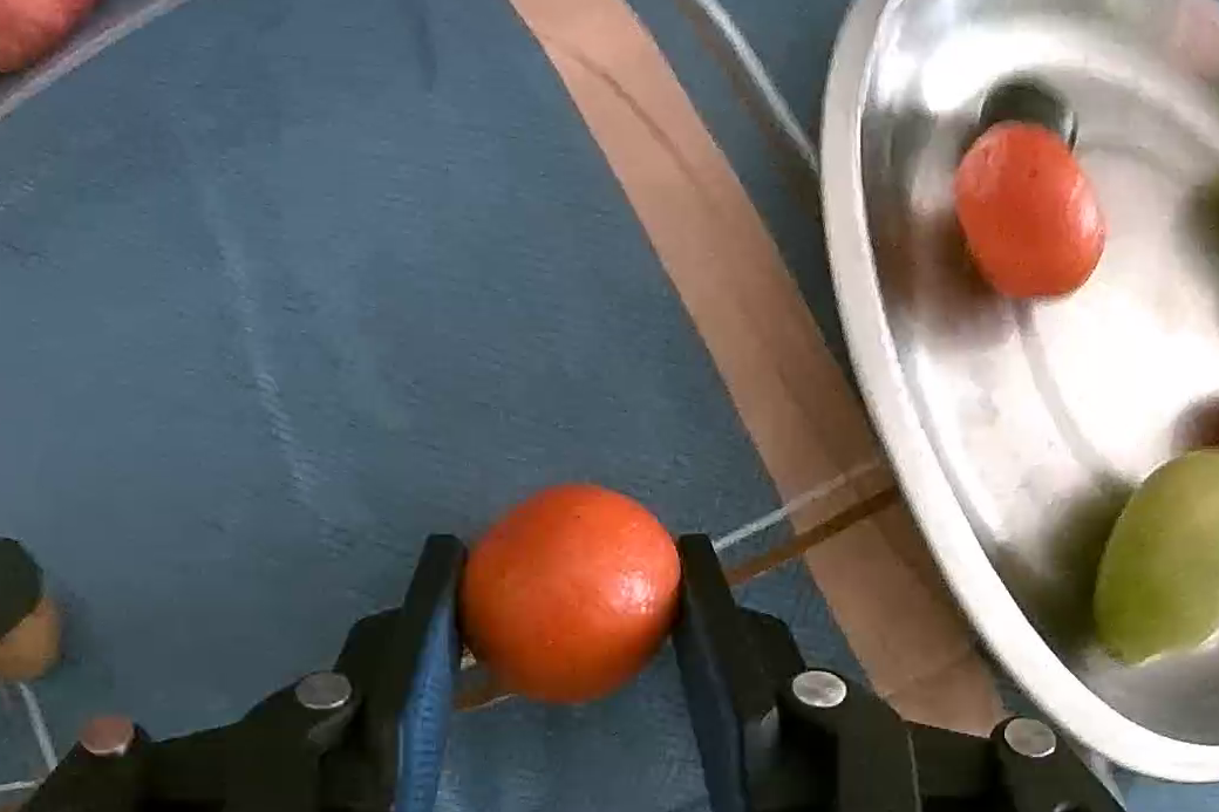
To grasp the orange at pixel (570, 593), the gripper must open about four centimetres.
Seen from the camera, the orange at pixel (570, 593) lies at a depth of ten centimetres.
